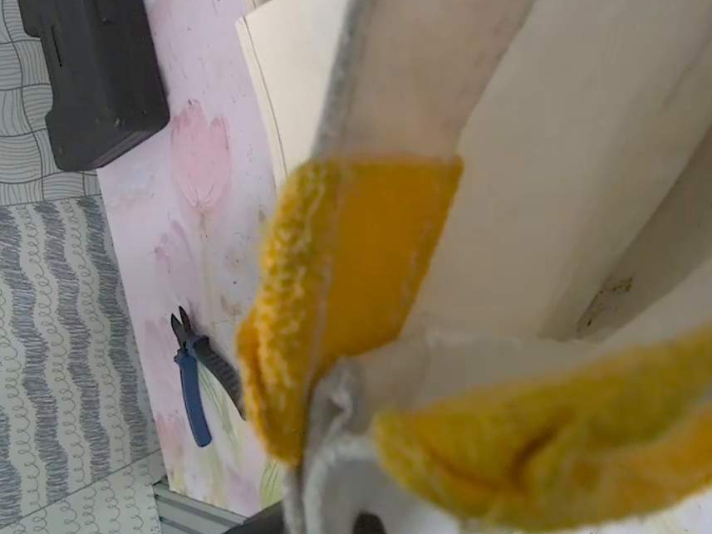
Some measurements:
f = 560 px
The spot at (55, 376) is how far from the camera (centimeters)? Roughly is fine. About 71 centimeters.
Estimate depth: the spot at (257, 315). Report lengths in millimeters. I'd say 83 millimeters.
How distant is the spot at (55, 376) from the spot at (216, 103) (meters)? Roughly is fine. Around 0.42 meters.
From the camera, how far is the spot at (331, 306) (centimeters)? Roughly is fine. Estimated at 9 centimeters.
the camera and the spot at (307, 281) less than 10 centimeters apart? yep
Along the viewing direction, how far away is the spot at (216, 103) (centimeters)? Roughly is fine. 53 centimeters from the camera.
